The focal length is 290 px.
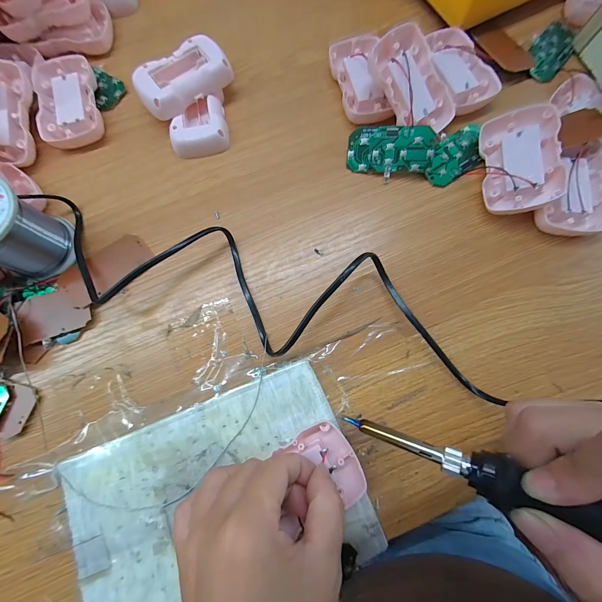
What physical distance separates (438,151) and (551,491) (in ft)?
0.876

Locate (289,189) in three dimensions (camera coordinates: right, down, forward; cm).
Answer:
(-1.1, -10.3, 26.8)

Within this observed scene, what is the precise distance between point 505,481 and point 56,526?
287 millimetres

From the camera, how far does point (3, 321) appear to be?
226 millimetres

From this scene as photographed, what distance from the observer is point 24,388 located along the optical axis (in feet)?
0.757

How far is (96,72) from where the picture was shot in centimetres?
29.7

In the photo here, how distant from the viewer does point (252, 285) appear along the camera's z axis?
248 mm

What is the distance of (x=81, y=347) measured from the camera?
0.239 meters

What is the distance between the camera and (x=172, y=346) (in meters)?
0.237

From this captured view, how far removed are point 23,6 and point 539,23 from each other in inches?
19.82

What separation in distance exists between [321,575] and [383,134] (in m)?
0.308

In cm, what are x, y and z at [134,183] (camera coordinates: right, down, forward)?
(-15.7, -11.1, 27.4)

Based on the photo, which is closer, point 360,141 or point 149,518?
point 149,518

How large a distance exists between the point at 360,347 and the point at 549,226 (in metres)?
0.189

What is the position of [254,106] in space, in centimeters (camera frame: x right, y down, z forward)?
(-4.6, -19.4, 28.9)

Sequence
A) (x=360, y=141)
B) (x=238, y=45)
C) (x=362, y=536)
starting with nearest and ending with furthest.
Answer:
(x=362, y=536) → (x=360, y=141) → (x=238, y=45)

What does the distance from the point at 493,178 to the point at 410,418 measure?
22.0 cm

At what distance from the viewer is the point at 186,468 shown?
0.211m

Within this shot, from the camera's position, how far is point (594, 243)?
245mm

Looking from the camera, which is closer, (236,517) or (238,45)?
(236,517)

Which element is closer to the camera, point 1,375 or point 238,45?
point 1,375

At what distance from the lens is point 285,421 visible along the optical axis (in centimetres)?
21.5

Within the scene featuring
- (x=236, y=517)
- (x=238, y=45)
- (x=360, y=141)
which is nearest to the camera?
(x=236, y=517)
